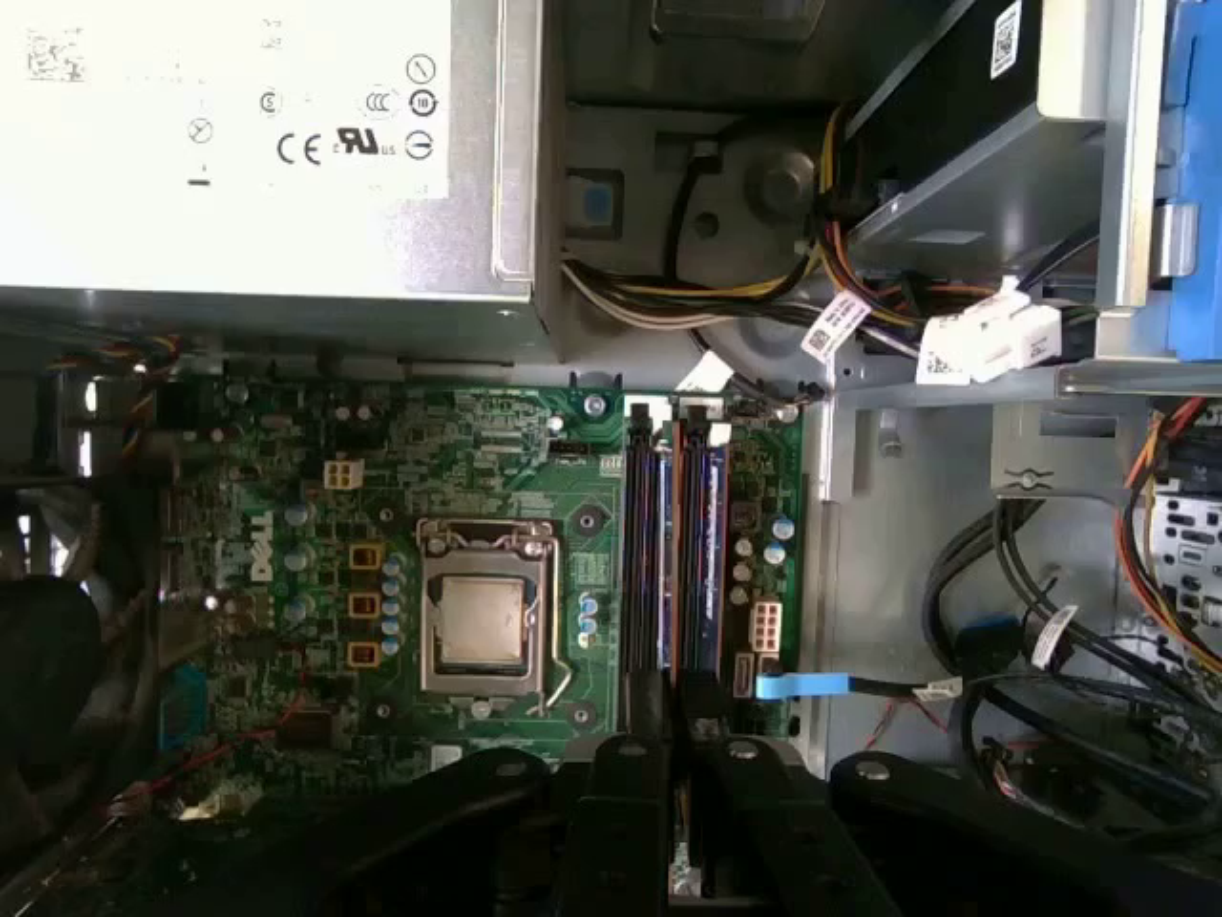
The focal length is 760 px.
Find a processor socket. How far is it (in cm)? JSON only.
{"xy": [489, 591], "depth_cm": 27.9}
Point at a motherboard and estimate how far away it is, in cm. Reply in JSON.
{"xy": [401, 562], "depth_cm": 28.2}
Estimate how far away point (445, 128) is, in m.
0.14
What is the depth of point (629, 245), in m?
0.29
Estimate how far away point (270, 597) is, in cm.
28.2
